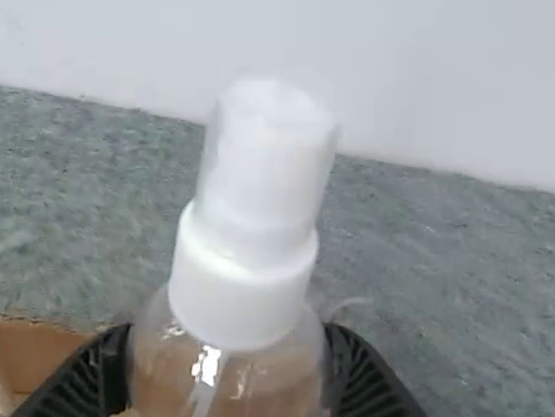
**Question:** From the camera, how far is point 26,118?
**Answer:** 37.6 centimeters

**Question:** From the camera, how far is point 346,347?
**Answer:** 11.4 centimeters

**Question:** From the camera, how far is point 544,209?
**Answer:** 39.3 centimeters

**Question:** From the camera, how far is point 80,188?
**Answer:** 34.8 centimeters

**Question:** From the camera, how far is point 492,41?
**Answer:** 33.7 centimeters

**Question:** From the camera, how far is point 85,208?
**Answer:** 33.9 centimeters

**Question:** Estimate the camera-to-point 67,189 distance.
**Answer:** 34.7 centimeters

